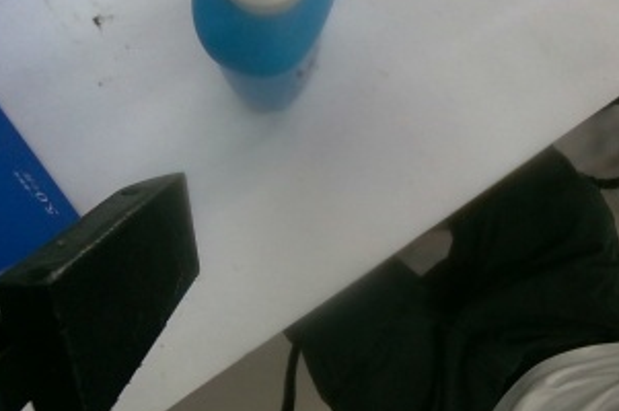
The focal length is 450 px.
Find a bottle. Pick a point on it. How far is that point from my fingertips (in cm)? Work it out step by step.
Where the fingertips would meet: at (402, 204), depth ≈ 11.4 cm
Bottle: at (268, 7), depth ≈ 14.7 cm
Ahead = object depth - fingertip depth = 14.7 - 11.4 = 3.3 cm
Right of the fingertips ≈ -4.1 cm
Down from the fingertips ≈ -6.3 cm
Straight-line distance = sqrt(ahead^2 + right^2 + down^2) = sqrt(3.3^2 + (-4.1)^2 + (-6.3)^2) = 8.2 cm
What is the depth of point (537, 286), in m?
0.48
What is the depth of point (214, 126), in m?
0.32
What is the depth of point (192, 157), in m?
0.32
